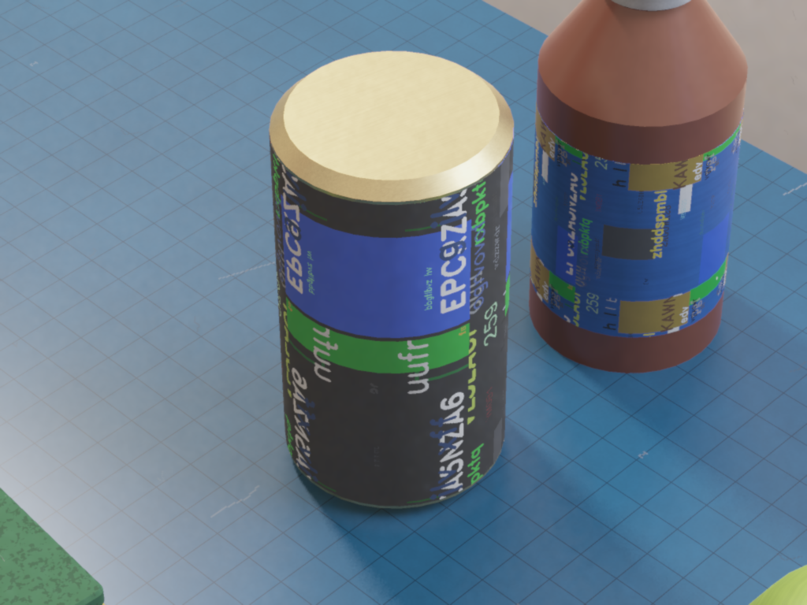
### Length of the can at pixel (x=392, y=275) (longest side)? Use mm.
133 mm

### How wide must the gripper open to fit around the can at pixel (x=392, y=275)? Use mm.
65 mm

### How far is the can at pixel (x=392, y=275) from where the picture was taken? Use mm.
639 mm

